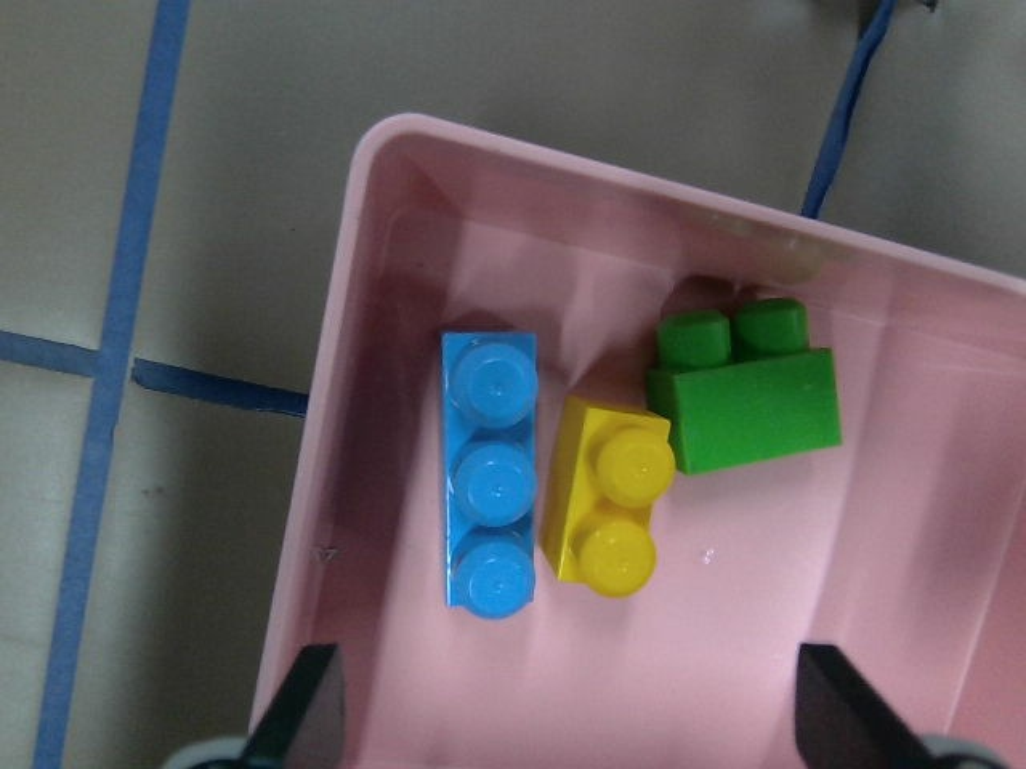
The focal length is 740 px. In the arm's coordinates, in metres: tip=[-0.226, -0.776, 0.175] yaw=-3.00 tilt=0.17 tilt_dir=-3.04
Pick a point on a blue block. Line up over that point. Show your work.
Blue block: at (489, 369)
Going straight down, the gripper lands at: (509, 526)
Offset right in the picture ≈ -0.005 m
Offset up in the picture ≈ 0.054 m
Picture right, in the arm's axes = (cos(yaw), sin(yaw)) = (cos(-3.00), sin(-3.00)) = (-0.990, -0.141)
Picture up, in the arm's axes = (-sin(yaw), cos(yaw)) = (0.141, -0.990)
Move = offset right · picture right + offset up · picture up = -0.005 · (-0.990, -0.141) + 0.054 · (0.141, -0.990) = (0.013, -0.053) m
Target = tip + move = (-0.226, -0.776) + (0.013, -0.053) = (-0.213, -0.829) m
Length of the move = √(0.013² + (-0.053)²) = 0.055 m
Lined up to begin with (within 0.02 m)? 0.055 ≥ 0.02, so no
